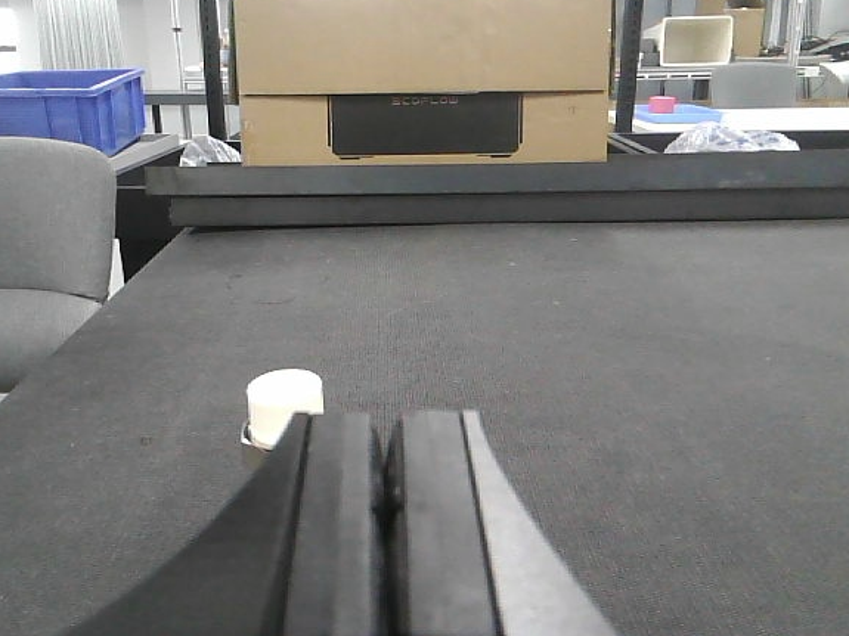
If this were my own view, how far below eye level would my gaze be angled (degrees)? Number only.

22

